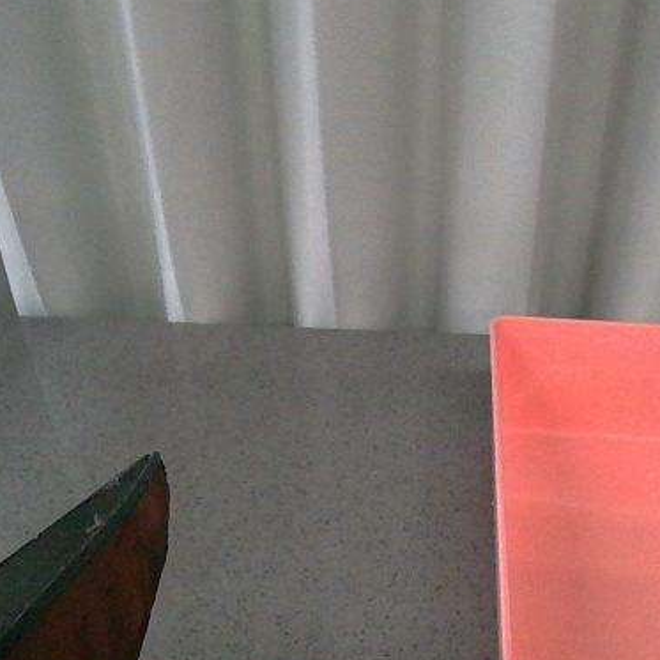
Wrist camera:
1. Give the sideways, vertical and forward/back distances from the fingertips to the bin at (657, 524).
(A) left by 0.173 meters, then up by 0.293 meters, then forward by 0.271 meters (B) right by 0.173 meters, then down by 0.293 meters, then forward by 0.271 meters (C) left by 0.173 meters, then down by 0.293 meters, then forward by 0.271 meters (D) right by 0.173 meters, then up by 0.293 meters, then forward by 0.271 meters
B
